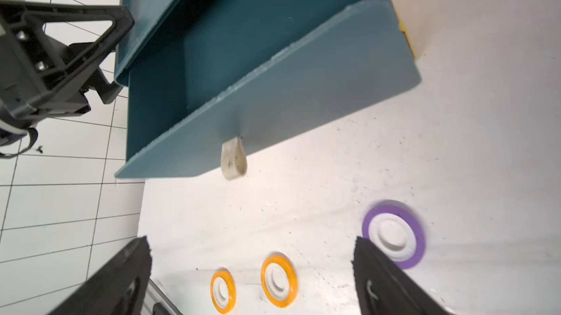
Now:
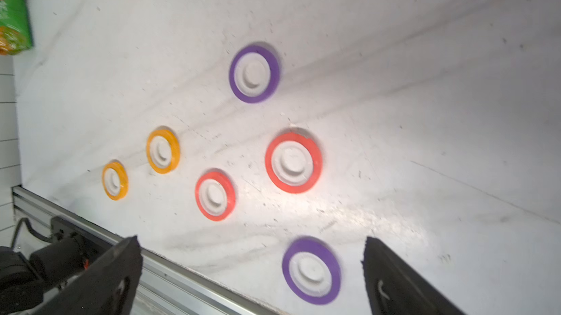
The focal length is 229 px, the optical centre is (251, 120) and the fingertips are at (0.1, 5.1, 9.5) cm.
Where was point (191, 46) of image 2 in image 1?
[317, 184]
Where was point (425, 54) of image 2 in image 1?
out of view
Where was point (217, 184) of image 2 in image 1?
out of view
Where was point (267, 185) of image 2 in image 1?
out of view
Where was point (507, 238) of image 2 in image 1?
out of view
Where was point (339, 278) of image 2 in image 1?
out of view
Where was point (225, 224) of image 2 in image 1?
out of view
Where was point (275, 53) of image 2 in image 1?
[418, 219]
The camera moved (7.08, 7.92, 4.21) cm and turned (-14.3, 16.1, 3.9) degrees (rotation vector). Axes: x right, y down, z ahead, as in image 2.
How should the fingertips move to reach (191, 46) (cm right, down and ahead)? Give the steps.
Match in image 1: (317, 184)
Lens distortion: small, but non-square pixels can throw off triangulation
Depth ≈ 27.2 cm
Right of the camera ≈ -7.1 cm
Down from the camera ≈ -8.2 cm
From the fingertips = (right, down, depth) - fingertips = (-7.1, -8.2, 27.2) - (0.1, 5.1, 9.5) = (-7.2, -13.3, 17.7) cm
Between the fingers? no
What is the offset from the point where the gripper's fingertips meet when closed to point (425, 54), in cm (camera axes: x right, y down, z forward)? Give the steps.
Match in image 1: out of view, so can't triangulate
Depth ≈ 17.1 cm
Right of the camera ≈ 13.0 cm
Down from the camera ≈ -4.6 cm
From the fingertips = (right, down, depth) - fingertips = (13.0, -4.6, 17.1) - (0.1, 5.1, 9.5) = (12.9, -9.7, 7.6) cm
Between the fingers? no
